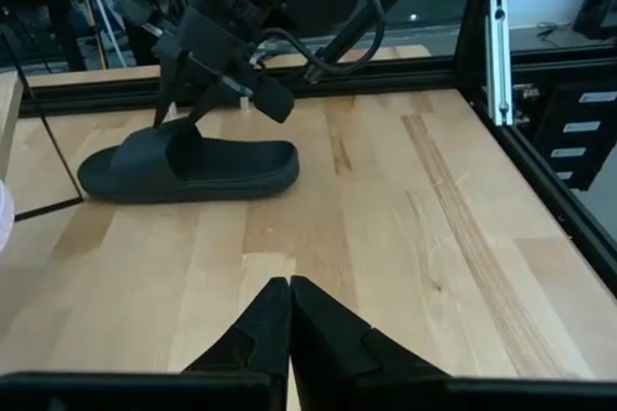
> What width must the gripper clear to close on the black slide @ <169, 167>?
Looks like 85 mm.
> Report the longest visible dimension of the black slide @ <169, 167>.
close to 235 mm
